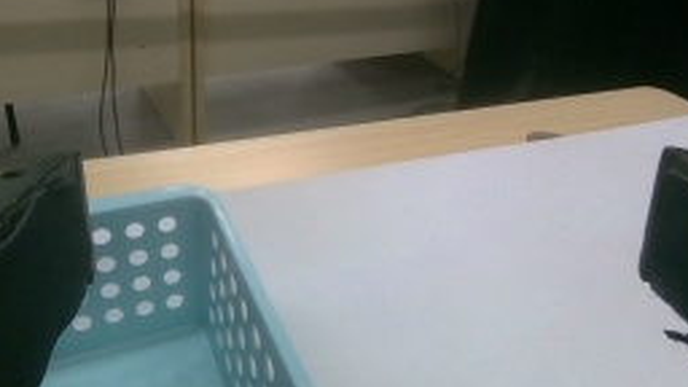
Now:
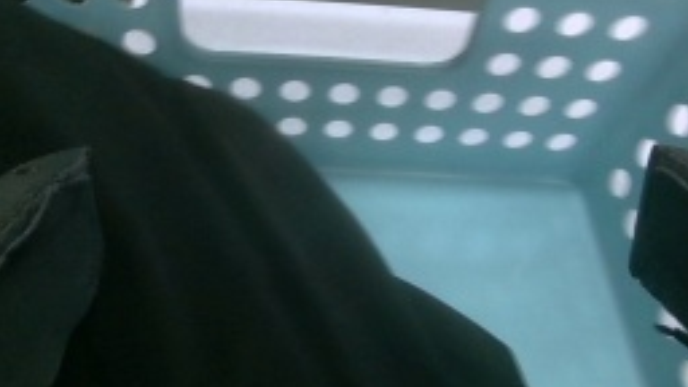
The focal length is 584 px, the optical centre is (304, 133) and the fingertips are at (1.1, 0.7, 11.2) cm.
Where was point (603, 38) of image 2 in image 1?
[158, 233]
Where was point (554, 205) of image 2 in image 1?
[190, 343]
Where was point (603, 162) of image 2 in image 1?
[204, 305]
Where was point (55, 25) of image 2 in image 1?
out of view
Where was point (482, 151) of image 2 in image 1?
[128, 323]
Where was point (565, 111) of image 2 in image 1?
[164, 281]
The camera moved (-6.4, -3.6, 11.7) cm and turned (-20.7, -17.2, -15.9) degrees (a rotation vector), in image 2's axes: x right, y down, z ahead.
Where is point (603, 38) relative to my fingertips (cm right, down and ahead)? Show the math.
Same point in image 1: (158, 233)
Lens distortion: small
Without the rotation = (158, 233) rotated by (20.7, 17.2, 15.9) degrees = (343, 2)
Shift in x = 343 - 603 = -260 px
Pixels from centre = 343 - 304 = 39 px
Depth = (focal length * move right - pixels from centre * move ahead) / shift = (584 * (-6.4) - 39 * 11.7) / (-260) = (-3737.6 - 456.3) / (-260) = -4193.9 / (-260) = 16.1 cm
Right of the camera = (x - centre x) * depth / focal length = (603 - 304) * 16.1 / 584 = 8.2 cm
Down from the camera = (y - centre y) * depth / focal length = (38 - 133) * 16.1 / 584 = -2.6 cm
Offset = (right, down, depth) - fingertips = (8.2, -2.6, 16.1) - (1.1, 0.7, 11.2) = (7.1, -3.3, 4.9) cm
Between the fingers? no
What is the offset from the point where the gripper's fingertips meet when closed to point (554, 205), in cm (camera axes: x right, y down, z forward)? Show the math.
Same point in image 1: (190, 343)
Lens distortion: small
Without the rotation = (190, 343) rotated by (20.7, 17.2, 15.9) degrees = (347, 110)
Shift in x = 347 - 554 = -207 px
Pixels from centre = 347 - 304 = 43 px
Depth = (focal length * move right - pixels from centre * move ahead) / shift = (584 * (-6.4) - 43 * 11.7) / (-207) = (-3737.6 - 503.1) / (-207) = -4240.7 / (-207) = 20.5 cm
Right of the camera = (x - centre x) * depth / focal length = (554 - 304) * 20.5 / 584 = 8.8 cm
Down from the camera = (y - centre y) * depth / focal length = (205 - 133) * 20.5 / 584 = 2.5 cm
Offset = (right, down, depth) - fingertips = (8.8, 2.5, 20.5) - (1.1, 0.7, 11.2) = (7.7, 1.8, 9.3) cm
Between the fingers? no
